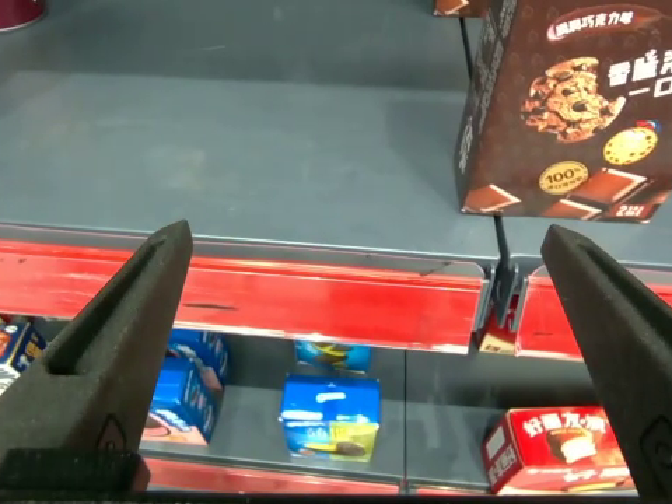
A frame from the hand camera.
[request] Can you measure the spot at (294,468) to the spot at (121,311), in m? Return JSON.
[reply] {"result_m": 0.513}
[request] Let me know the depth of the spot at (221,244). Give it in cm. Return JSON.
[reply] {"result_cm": 21.8}
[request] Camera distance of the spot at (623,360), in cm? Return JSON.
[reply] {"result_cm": 9.0}
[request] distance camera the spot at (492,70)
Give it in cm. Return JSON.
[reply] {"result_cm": 17.8}
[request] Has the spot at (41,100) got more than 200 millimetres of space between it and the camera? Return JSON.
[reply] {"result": true}
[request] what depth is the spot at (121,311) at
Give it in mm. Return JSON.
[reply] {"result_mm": 89}
